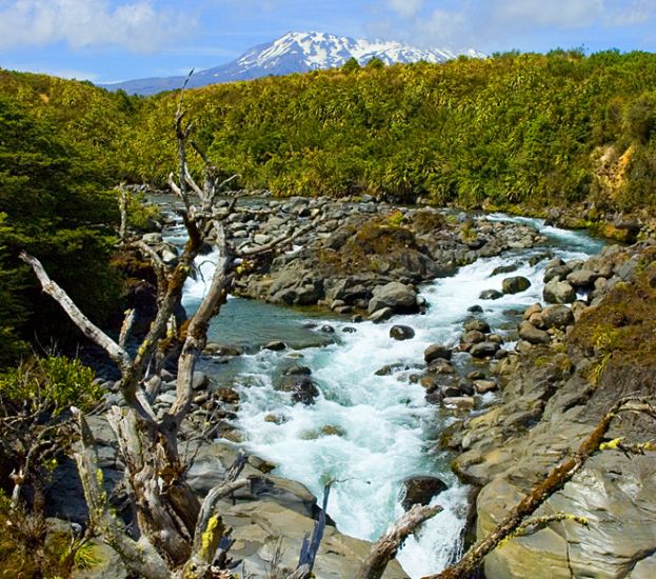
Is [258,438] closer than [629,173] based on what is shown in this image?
Yes

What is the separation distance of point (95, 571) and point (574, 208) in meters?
38.3

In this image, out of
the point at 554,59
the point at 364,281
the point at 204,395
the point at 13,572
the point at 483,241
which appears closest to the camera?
the point at 13,572

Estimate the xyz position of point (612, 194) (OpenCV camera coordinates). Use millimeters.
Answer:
(17715, -5938, 38344)

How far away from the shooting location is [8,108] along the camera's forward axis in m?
18.6

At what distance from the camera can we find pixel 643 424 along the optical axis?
1273 centimetres

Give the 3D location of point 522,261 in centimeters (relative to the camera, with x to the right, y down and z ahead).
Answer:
(910, -130, 2875)

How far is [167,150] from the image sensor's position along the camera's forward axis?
65500 mm

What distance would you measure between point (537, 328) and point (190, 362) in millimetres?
16855

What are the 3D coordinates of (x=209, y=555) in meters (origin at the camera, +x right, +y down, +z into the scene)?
(-0.87, 1.94, 4.48)

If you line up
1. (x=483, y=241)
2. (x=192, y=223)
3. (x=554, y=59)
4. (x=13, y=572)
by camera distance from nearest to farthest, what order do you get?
(x=192, y=223) < (x=13, y=572) < (x=483, y=241) < (x=554, y=59)

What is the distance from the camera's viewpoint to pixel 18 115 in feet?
61.5

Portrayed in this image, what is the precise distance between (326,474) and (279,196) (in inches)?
1679

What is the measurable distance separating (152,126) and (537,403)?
68192 mm

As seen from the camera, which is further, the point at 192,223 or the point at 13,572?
the point at 13,572

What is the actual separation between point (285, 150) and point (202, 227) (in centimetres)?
5720

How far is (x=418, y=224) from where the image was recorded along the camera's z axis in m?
35.4

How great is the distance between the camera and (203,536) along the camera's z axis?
448 cm

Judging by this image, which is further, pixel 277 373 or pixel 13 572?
pixel 277 373

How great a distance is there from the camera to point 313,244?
3256 centimetres

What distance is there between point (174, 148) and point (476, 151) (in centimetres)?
3206

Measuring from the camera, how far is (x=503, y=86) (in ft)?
189

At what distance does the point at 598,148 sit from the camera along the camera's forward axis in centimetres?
4378
